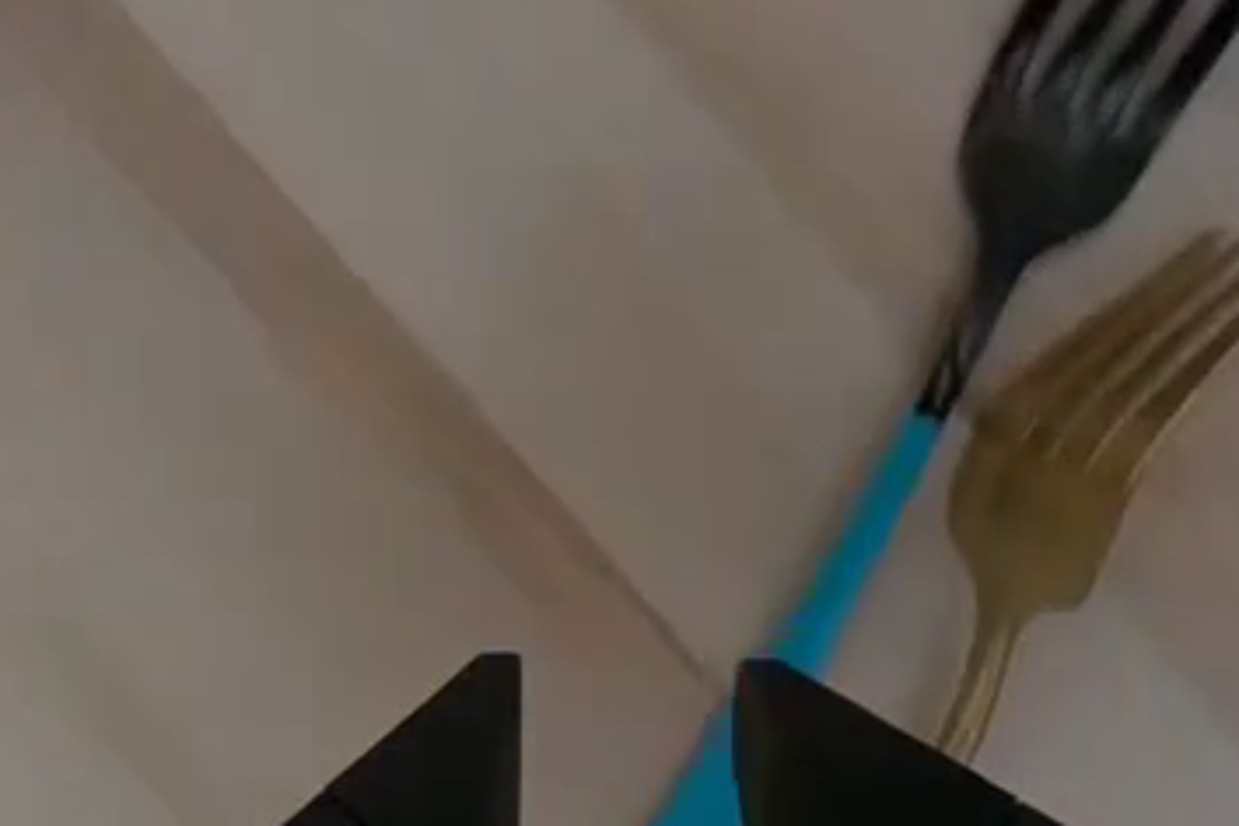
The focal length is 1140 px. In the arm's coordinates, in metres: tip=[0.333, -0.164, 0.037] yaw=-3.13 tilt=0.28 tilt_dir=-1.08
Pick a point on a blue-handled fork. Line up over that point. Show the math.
Blue-handled fork: at (1076, 106)
Going straight down, the gripper lands at: (662, 628)
Offset right in the picture ≈ 0.051 m
Offset up in the picture ≈ 0.066 m
Picture right, in the arm's axes = (cos(yaw), sin(yaw)) = (cos(-3.13), sin(-3.13)) = (-1.000, -0.012)
Picture up, in the arm's axes = (-sin(yaw), cos(yaw)) = (0.012, -1.000)
Move = offset right × picture right + offset up × picture up = 0.051 × (-1.000, -0.012) + 0.066 × (0.012, -1.000) = (-0.050, -0.067) m
New position = tip + move = (0.333, -0.164) + (-0.050, -0.067) = (0.283, -0.231) m
Length of the move = √((-0.050)² + (-0.067)²) = 0.084 m
Lined up before moving (within 0.02 m)? 0.084 ≥ 0.02, so no
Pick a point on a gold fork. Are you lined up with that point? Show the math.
Gold fork: at (1069, 428)
Going straight down, the gripper lands at: (662, 628)
Offset right in the picture ≈ 0.052 m
Offset up in the picture ≈ 0.027 m
Picture right, in the arm's axes = (cos(yaw), sin(yaw)) = (cos(-3.13), sin(-3.13)) = (-1.000, -0.012)
Picture up, in the arm's axes = (-sin(yaw), cos(yaw)) = (0.012, -1.000)
Move = offset right × picture right + offset up × picture up = 0.052 × (-1.000, -0.012) + 0.027 × (0.012, -1.000) = (-0.052, -0.028) m
New position = tip + move = (0.333, -0.164) + (-0.052, -0.028) = (0.281, -0.192) m
Length of the move = √((-0.052)² + (-0.028)²) = 0.059 m
Lined up (within 0.02 m)? 0.059 ≥ 0.02, so no
